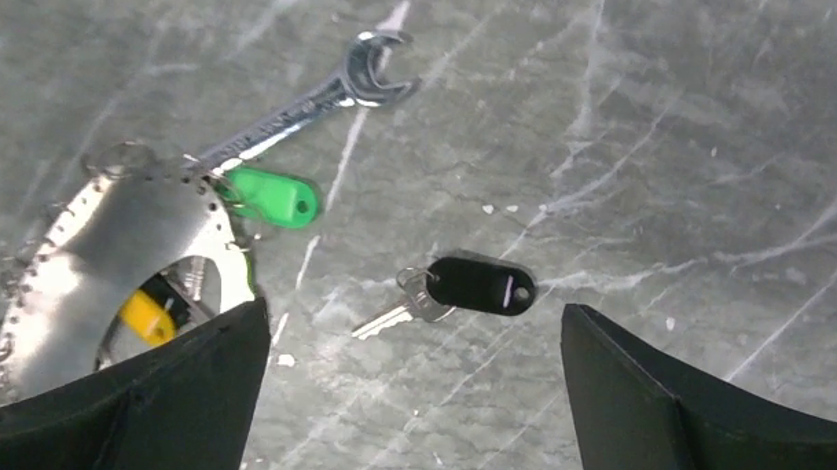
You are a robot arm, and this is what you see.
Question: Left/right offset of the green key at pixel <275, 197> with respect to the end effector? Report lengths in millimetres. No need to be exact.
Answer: 70 mm left.

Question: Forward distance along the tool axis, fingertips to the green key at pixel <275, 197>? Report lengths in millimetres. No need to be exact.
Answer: Approximately 111 mm.

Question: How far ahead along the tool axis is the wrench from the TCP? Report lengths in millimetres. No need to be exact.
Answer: Approximately 142 mm.

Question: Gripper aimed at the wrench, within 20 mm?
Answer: No.

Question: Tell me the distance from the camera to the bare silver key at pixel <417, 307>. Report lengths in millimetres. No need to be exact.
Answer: Approximately 275 mm.

